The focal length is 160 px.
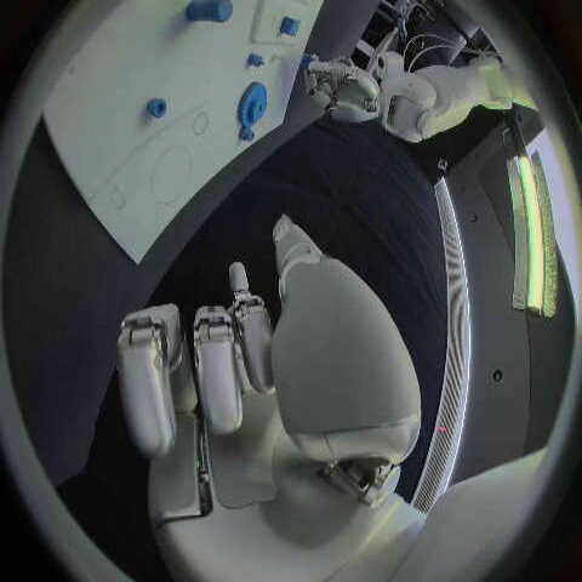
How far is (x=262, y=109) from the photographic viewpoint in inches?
7.86

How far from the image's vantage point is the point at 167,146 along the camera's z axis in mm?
120

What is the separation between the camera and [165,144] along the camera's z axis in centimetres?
11.6

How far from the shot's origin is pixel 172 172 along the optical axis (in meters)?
0.149

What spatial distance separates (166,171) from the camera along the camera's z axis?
0.139 m

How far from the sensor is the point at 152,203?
0.144 m
